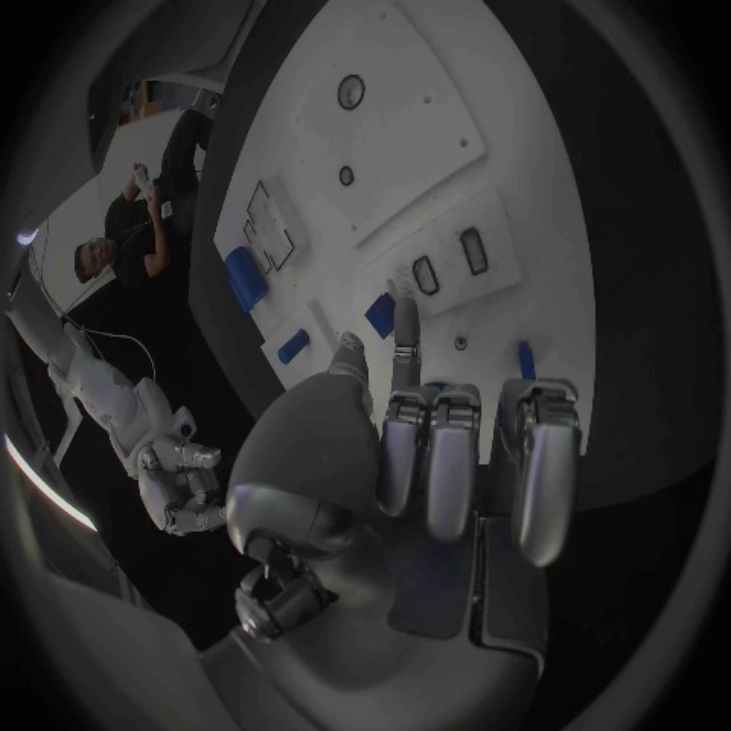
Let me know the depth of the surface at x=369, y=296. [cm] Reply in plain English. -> The z-distance from the camera to the surface at x=369, y=296 is 16.8 cm.
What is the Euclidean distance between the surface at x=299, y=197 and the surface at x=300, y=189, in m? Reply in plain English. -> The surface at x=299, y=197 and the surface at x=300, y=189 are 0.006 m apart.
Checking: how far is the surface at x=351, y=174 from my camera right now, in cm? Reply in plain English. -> In this image, the depth of the surface at x=351, y=174 is roughly 12.6 cm.
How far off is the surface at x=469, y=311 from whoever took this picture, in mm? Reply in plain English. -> The range from the camera to the surface at x=469, y=311 is 140 mm.
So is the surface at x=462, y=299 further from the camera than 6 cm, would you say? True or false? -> True
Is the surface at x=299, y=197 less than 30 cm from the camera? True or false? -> True
